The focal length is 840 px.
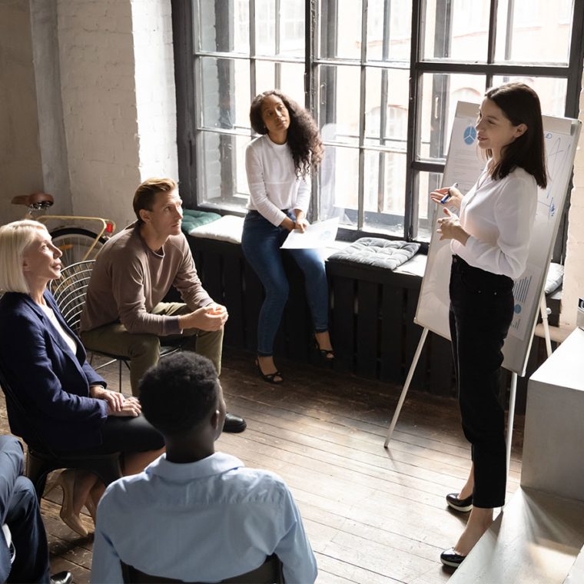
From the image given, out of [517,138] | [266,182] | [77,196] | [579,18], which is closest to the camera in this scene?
[517,138]

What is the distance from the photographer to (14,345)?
264cm

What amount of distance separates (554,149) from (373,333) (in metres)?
1.58

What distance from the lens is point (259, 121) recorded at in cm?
422

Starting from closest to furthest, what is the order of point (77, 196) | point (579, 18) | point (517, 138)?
point (517, 138) → point (579, 18) → point (77, 196)

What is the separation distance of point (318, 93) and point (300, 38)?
0.30 m

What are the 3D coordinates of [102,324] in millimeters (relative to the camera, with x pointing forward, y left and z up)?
(3502, 790, -136)

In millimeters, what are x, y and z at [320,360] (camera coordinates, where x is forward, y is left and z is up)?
(4496, -150, -368)

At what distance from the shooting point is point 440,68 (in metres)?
4.04

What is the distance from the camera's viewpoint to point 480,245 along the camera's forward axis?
8.71 feet

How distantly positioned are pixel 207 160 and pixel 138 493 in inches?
140

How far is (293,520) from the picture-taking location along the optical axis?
1.66m

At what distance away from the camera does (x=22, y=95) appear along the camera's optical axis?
4801 millimetres

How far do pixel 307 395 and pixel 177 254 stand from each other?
1.04 metres

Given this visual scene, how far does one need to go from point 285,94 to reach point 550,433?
221 cm

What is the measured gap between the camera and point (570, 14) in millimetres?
3654

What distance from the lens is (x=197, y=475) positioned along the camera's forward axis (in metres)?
1.61

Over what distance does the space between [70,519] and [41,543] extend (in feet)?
1.41

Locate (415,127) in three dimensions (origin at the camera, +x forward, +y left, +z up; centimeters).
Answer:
(418, -61, 82)

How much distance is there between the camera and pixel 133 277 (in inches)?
133

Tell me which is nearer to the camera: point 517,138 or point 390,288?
point 517,138

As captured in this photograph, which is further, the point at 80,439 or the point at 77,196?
the point at 77,196

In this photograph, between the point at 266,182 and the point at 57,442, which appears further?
the point at 266,182
